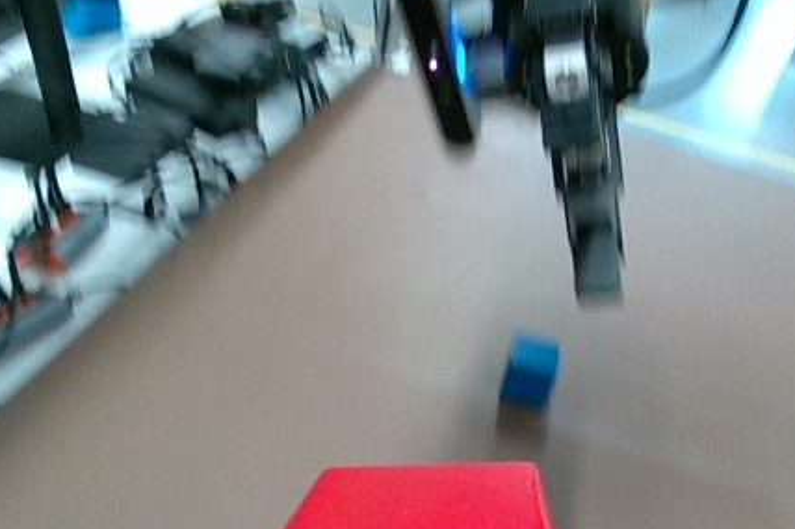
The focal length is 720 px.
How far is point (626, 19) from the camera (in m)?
0.431
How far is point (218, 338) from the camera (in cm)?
73.3
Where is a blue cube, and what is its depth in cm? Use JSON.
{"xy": [534, 361], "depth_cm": 71.3}
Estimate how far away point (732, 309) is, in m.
0.976
